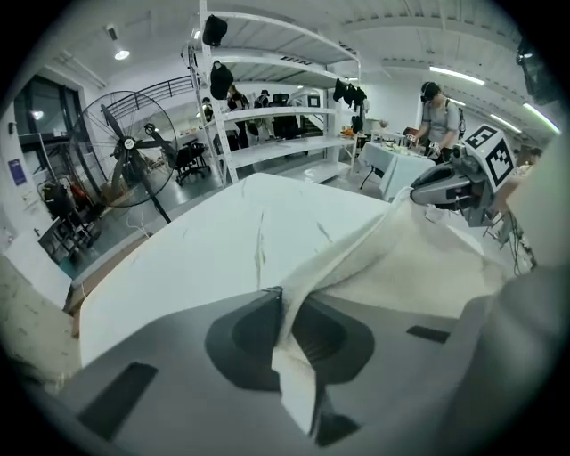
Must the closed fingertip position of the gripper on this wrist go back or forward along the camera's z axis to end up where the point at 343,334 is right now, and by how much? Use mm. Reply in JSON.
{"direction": "back", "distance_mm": 47}

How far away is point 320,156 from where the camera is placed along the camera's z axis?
239.3cm

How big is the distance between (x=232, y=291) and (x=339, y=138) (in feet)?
7.815

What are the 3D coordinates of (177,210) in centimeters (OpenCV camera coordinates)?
(-122.7, -16.6, 130.9)

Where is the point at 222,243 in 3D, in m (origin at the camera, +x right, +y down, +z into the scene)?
(-0.111, 0.033, 0.226)

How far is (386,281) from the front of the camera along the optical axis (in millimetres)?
141

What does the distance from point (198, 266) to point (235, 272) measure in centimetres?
7.0

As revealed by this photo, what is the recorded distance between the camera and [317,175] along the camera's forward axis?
1863 millimetres

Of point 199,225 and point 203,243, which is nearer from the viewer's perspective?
point 203,243

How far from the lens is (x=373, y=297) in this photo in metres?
0.133

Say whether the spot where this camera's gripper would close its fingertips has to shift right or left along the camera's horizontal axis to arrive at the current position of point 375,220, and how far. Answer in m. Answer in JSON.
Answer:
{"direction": "right", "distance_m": 0.170}

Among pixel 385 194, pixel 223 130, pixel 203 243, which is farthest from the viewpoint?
pixel 385 194

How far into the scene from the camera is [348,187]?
1840 mm

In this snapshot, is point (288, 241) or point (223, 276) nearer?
point (223, 276)

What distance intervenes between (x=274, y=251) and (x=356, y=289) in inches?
4.90

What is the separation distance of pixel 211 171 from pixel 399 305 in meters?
2.649

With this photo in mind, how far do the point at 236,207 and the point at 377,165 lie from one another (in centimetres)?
157.7

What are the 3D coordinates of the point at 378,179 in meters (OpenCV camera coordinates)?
(1.641, -0.792, 1.987)

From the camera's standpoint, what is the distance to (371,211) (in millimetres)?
255

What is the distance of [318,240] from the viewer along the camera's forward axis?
0.703ft

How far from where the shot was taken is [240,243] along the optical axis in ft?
0.732

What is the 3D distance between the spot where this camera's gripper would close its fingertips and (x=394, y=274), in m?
0.143

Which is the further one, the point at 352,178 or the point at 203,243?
the point at 352,178

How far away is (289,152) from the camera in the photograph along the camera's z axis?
121.3 cm

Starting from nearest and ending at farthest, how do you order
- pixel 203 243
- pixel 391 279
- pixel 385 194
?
pixel 391 279 → pixel 203 243 → pixel 385 194

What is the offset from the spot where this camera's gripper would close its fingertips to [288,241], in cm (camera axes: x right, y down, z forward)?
(-0.2, -2.6, 10.7)

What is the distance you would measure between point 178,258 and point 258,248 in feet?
0.507
